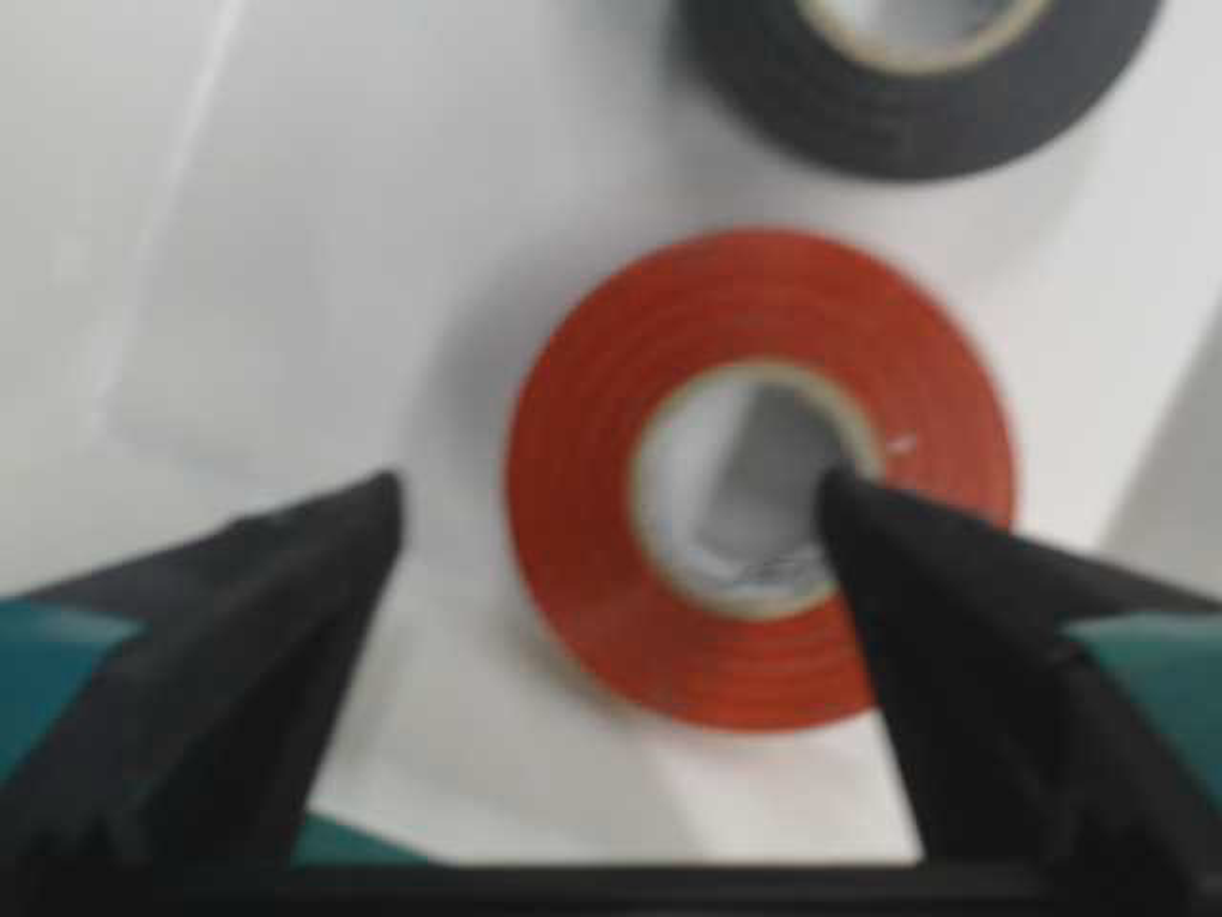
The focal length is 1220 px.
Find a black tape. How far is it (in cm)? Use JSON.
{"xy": [842, 113], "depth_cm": 16.6}
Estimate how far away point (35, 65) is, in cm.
15.8
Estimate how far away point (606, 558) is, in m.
0.175
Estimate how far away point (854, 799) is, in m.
0.192
